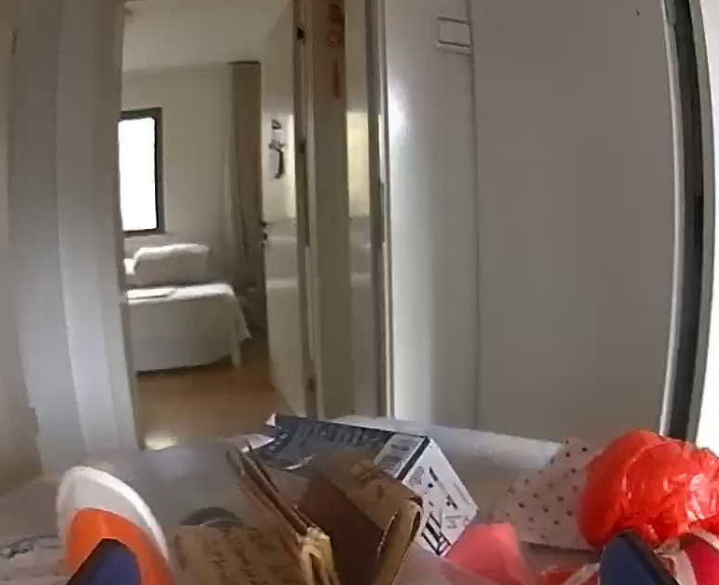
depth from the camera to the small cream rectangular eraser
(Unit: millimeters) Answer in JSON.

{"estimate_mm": null}

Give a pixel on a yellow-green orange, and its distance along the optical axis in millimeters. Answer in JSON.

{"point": null, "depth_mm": null}

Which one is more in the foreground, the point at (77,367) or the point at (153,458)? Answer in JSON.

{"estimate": "point at (153,458)"}

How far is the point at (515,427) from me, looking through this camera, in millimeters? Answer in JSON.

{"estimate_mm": 1044}

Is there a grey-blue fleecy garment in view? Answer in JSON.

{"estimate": false}

